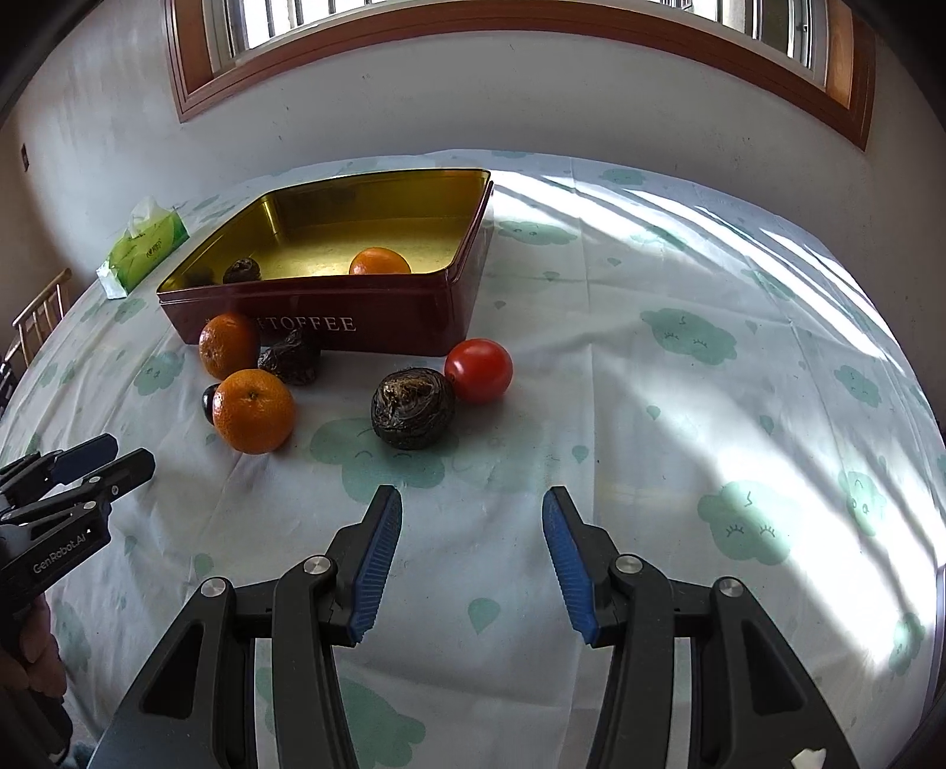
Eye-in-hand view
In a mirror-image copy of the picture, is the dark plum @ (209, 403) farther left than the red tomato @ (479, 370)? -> No.
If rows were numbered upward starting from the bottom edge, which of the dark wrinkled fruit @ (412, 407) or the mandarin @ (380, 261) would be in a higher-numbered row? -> The mandarin.
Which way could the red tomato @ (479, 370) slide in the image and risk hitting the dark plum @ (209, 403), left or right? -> Left.
